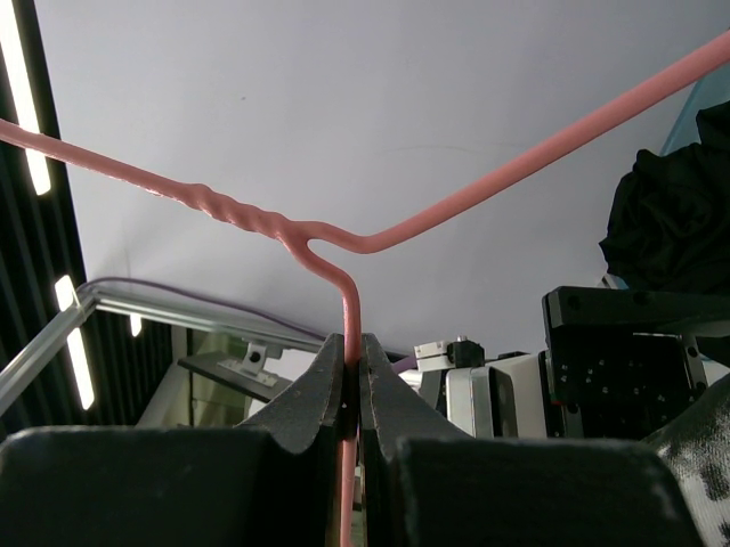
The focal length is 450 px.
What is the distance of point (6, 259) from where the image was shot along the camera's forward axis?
7.343 ft

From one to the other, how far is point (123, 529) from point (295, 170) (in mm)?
702

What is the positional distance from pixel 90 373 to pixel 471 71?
3.44 metres

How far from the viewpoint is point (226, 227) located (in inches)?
30.11

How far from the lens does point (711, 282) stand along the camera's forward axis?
40.8 cm

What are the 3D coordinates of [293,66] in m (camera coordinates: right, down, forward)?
(-0.097, -0.287, 0.605)

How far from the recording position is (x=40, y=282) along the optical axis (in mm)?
2504

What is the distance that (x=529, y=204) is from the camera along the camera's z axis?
0.69 meters

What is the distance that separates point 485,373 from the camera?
0.696ft

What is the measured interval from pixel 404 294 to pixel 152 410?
4.10m

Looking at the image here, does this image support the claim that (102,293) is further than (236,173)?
Yes

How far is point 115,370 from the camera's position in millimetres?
3488

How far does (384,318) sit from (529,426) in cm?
64.7

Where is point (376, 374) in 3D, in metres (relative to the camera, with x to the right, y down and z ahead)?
(0.003, 0.022, 0.102)

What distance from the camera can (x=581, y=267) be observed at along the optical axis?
756 millimetres

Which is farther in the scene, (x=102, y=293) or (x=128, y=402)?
(x=128, y=402)
